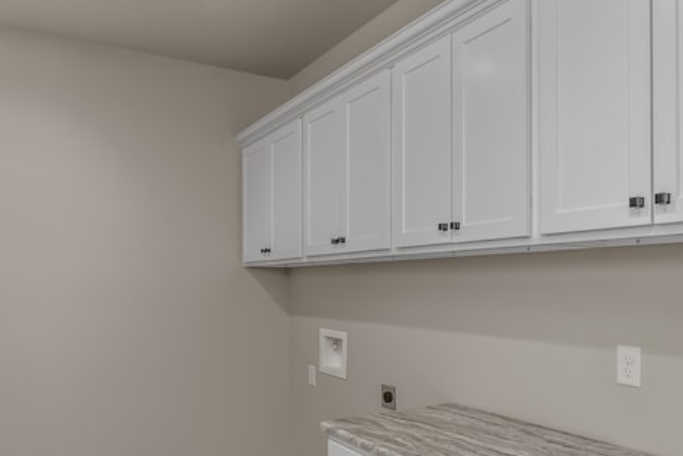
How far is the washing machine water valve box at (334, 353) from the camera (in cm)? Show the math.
Endpoints: (333, 329), (333, 376)
Actual size ≈ 27.0 cm
Apparent size = 376 − 329 = 47 px
Focal length ≈ 560 px
Depth = focal length × actual size / apparent size = 560 × 27.0 / 47 = 321.7 cm
